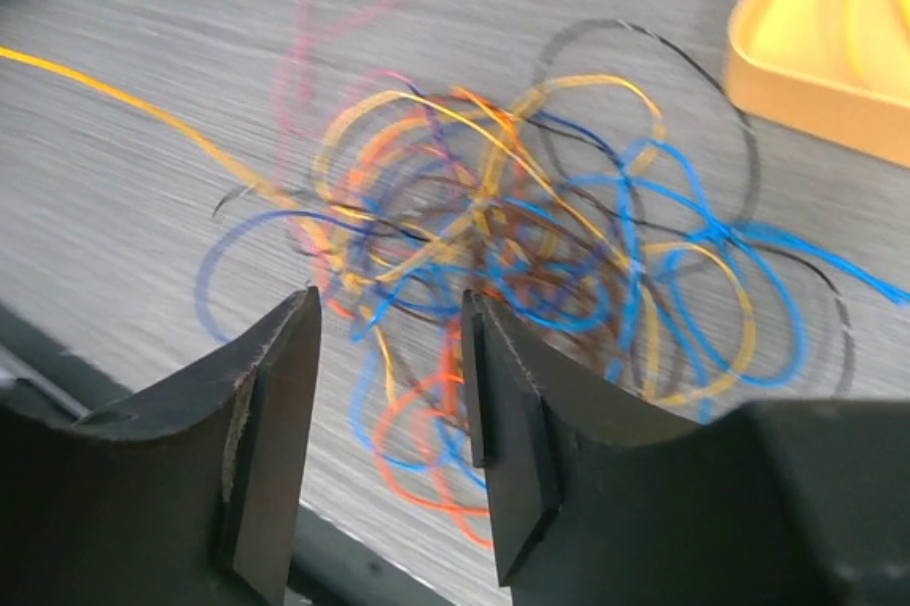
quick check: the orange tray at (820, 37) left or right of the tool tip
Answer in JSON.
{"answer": "right"}
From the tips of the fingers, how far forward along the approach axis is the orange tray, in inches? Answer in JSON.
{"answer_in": 6}
